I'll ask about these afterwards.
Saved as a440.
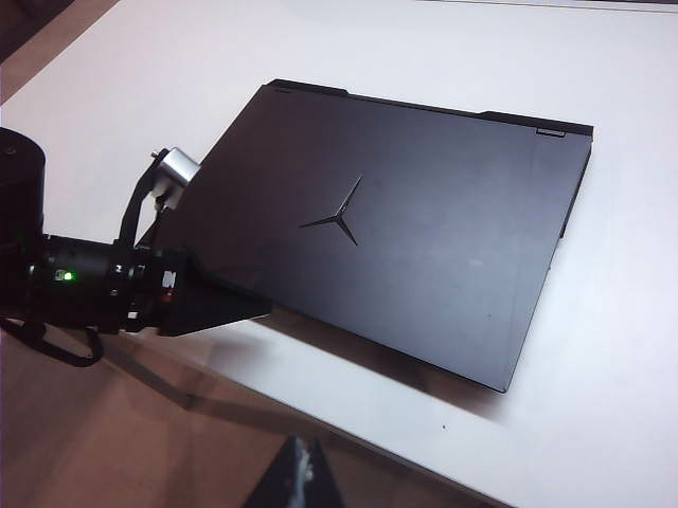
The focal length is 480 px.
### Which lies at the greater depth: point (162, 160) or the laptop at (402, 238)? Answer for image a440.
laptop at (402, 238)

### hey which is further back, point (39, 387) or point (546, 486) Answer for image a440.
point (39, 387)

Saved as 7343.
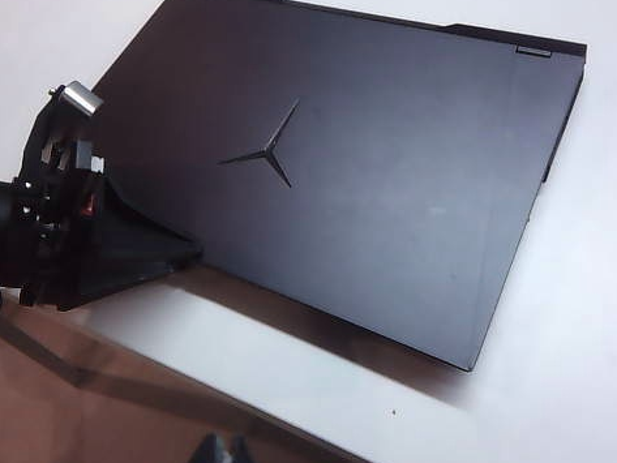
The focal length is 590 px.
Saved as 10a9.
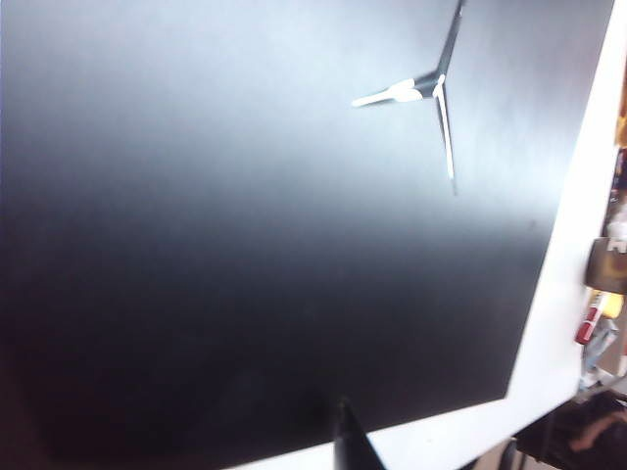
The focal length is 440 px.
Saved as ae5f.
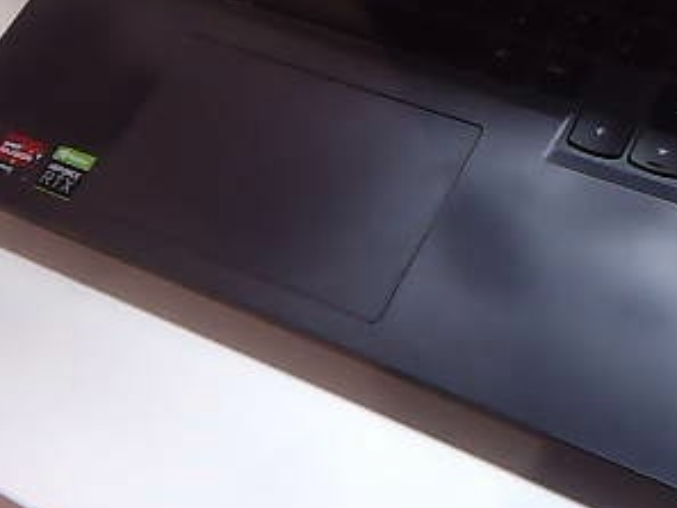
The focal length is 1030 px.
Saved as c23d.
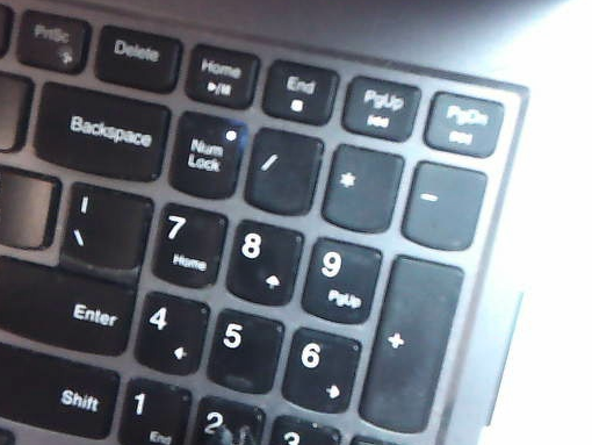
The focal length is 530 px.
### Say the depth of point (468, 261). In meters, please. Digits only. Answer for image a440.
0.380

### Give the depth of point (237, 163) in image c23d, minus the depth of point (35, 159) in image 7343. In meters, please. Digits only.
-0.237

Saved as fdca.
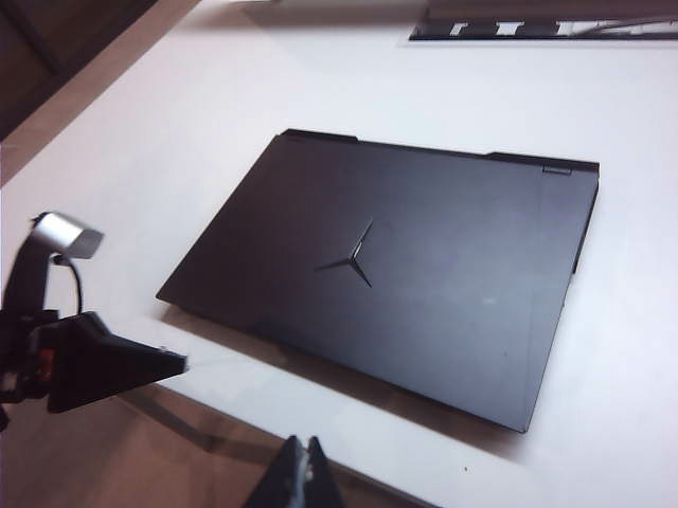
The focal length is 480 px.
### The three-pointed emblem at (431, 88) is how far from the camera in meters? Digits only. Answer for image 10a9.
0.119

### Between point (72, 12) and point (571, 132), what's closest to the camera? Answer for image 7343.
point (571, 132)

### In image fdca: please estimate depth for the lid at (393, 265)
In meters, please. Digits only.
0.427

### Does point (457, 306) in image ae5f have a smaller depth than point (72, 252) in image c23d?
No

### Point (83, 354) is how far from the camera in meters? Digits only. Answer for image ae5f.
0.364

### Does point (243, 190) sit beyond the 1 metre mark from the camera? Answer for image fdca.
No

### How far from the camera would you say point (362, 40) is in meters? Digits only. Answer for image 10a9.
0.094

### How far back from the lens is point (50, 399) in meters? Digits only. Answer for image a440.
1.314

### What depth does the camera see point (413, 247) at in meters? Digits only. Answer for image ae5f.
0.319

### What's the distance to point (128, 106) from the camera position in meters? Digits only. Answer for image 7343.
0.481

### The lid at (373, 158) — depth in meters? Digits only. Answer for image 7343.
0.409

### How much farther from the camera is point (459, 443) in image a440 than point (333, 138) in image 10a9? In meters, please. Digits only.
0.238

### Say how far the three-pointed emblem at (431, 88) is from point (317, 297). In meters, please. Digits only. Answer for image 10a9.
0.065

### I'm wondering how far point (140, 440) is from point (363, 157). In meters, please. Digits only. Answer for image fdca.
1.106

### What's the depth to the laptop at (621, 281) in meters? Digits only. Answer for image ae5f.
0.292

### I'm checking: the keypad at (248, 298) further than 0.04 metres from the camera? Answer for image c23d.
Yes

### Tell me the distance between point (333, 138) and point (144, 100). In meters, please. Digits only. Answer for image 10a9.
0.041

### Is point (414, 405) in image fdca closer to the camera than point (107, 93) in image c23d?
No

